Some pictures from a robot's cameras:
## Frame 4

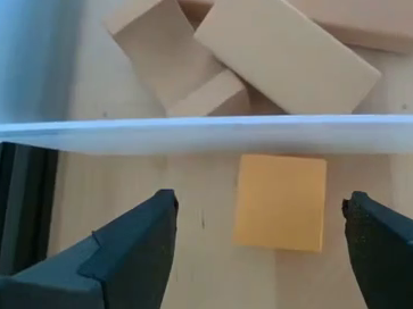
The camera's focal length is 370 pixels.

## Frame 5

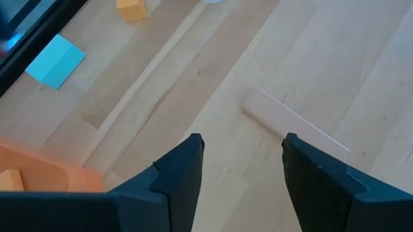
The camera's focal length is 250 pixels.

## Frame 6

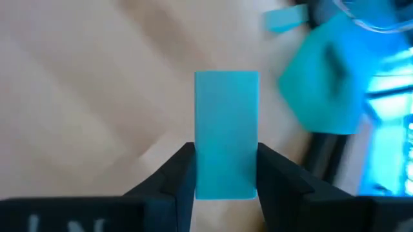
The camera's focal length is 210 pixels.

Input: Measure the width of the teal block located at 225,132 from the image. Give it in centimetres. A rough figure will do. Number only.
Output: 3
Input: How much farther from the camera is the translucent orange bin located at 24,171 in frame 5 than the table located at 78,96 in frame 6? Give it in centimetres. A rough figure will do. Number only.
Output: 12
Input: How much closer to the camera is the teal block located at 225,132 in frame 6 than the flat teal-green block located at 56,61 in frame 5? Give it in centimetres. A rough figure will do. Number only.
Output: 21
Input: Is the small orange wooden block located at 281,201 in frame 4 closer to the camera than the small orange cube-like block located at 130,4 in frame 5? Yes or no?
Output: Yes.
